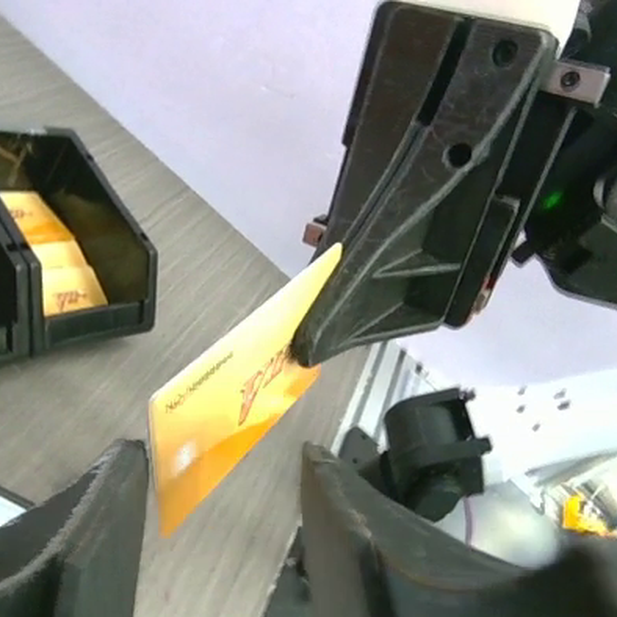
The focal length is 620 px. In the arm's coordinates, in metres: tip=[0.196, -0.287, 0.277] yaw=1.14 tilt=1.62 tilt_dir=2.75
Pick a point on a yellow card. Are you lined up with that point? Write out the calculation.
Yellow card: at (218, 407)
Spot straight below the gripper: (185, 488)
Gap right in the picture ≈ 0.000 m
Gap up in the picture ≈ 0.015 m
Picture right, in the arm's axes = (cos(yaw), sin(yaw)) = (cos(1.14), sin(1.14)) = (0.418, 0.909)
Picture up, in the arm's axes = (-sin(yaw), cos(yaw)) = (-0.909, 0.418)
Move = gap right × picture right + gap up × picture up = 0.000 × (0.418, 0.909) + 0.015 × (-0.909, 0.418) = (-0.014, 0.006) m
Target = tip + move = (0.196, -0.287) + (-0.014, 0.006) = (0.182, -0.281) m
Distance to move = √((-0.014)² + 0.006²) = 0.015 m
Lined up (within 0.02 m)? 0.015 < 0.02, so yes
